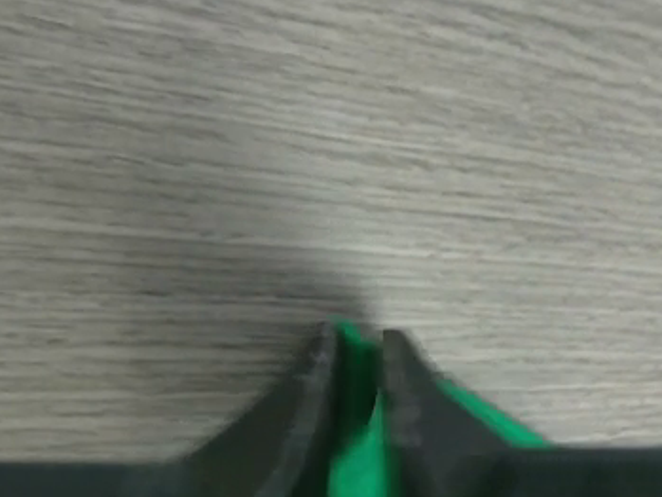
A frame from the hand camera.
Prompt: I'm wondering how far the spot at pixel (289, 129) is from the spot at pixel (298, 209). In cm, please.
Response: Approximately 1.5 centimeters

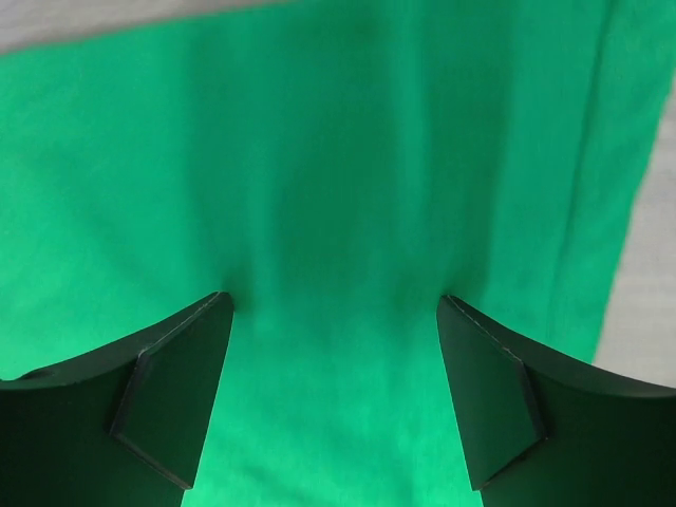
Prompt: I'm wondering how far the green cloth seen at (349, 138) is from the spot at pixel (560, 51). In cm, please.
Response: Approximately 6.5 centimeters

